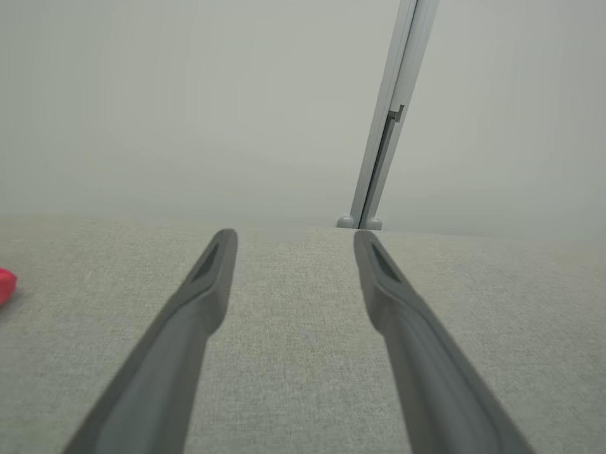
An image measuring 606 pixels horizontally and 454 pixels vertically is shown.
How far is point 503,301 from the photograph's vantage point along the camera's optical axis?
0.314 metres

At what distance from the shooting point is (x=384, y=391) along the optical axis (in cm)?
21.3

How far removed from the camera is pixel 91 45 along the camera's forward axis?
520 mm

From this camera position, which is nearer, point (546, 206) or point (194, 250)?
point (194, 250)

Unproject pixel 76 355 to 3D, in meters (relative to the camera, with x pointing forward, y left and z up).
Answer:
(0.210, 0.155, -0.088)

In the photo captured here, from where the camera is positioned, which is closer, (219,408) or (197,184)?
(219,408)

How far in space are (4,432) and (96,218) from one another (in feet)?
0.880

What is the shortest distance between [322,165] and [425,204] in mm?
278

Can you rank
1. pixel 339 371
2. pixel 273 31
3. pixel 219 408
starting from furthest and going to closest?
1. pixel 273 31
2. pixel 339 371
3. pixel 219 408

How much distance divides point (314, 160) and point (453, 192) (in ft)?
1.147

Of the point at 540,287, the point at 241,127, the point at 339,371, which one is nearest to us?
the point at 339,371

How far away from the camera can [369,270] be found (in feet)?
0.286

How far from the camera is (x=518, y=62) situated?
23.32 inches

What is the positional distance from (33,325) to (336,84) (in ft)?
1.875

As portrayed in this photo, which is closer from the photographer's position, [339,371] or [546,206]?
[339,371]

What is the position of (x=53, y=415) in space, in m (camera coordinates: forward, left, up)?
(0.175, 0.144, -0.109)

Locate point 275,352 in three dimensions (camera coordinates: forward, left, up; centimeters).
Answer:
(23.0, 2.0, -9.2)

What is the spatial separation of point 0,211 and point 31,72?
32.6 centimetres

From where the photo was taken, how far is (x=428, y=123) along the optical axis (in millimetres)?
643

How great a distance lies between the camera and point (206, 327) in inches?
3.13

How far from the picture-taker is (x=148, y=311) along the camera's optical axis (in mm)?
250

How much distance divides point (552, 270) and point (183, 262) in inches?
17.84

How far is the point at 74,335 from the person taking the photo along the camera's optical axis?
0.729 feet
